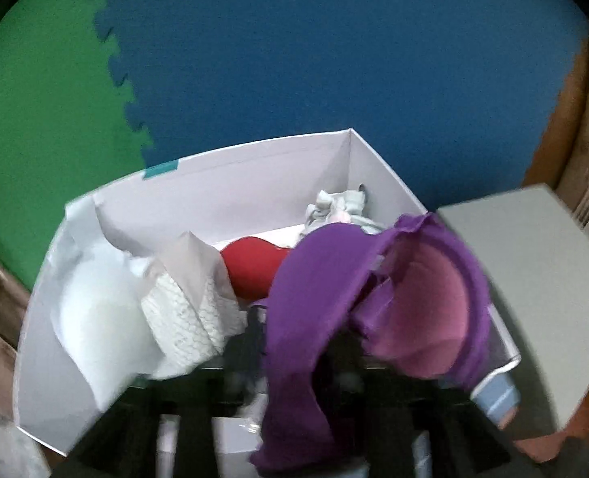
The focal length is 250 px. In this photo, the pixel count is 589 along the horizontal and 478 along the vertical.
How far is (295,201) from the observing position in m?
0.259

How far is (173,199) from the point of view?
0.723 ft

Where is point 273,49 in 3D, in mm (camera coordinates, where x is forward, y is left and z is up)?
(236, 24, 228)

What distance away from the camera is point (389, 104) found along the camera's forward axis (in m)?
0.321

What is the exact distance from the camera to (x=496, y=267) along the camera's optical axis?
266mm

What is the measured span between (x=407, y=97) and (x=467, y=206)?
0.207m

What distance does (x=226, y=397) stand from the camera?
0.213ft

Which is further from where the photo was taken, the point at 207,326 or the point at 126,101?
the point at 126,101

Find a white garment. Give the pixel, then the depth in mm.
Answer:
[101,321], 138 mm

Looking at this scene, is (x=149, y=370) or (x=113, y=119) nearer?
(x=149, y=370)

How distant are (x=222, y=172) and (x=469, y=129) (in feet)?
1.539

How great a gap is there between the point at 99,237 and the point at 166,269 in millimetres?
131

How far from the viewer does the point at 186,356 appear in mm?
137

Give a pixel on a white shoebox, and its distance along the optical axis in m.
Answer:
[255,171], 0.224 m

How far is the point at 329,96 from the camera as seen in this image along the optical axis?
30.0cm

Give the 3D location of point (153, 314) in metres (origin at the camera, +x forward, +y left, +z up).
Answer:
(0.149, 0.099, -0.052)

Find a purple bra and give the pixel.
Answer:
[316,301]

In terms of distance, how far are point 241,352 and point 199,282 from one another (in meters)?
0.077

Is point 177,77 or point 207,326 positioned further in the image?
point 177,77

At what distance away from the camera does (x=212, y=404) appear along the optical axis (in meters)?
0.060
